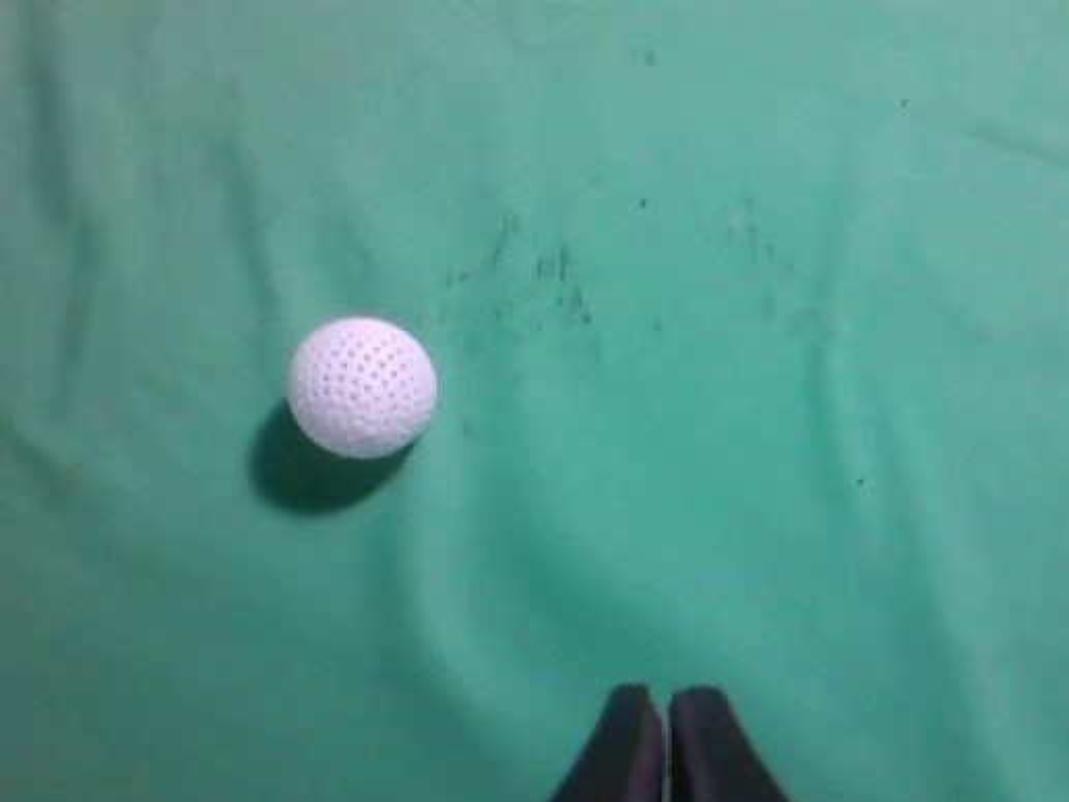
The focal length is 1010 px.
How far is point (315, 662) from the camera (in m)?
0.294
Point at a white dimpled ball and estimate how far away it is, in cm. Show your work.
Position in the image: (360, 377)
Edge pixels: (290, 387), (437, 387)
Apparent size = 437 − 290 = 147 px
True size ≈ 4.0 cm
Distance = focal length × true size / apparent size = 1010 × 4.0 / 147 = 27.5 cm
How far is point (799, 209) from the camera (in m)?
0.332
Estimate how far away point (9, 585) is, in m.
0.300
